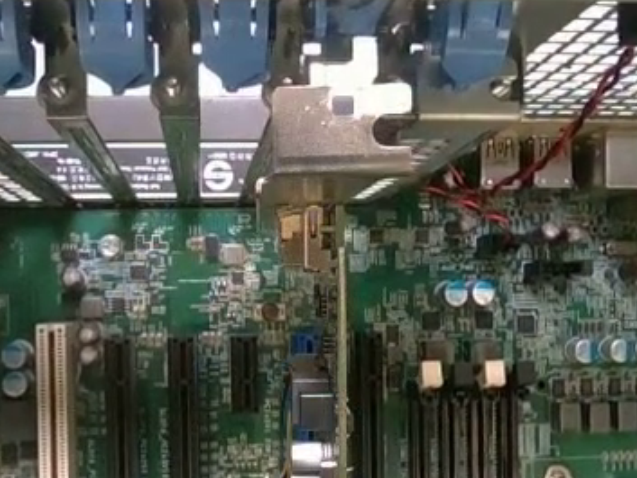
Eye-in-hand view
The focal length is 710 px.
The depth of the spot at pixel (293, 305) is 24.0cm.
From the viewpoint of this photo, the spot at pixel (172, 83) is 12.9cm away.
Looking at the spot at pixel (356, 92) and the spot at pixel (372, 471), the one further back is the spot at pixel (372, 471).
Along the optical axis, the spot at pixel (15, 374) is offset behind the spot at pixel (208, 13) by 9.8cm.
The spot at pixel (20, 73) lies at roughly 11.8cm from the camera.
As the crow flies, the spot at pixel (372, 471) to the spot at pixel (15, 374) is 12.2cm.
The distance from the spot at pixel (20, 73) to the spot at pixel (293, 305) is 13.8cm.
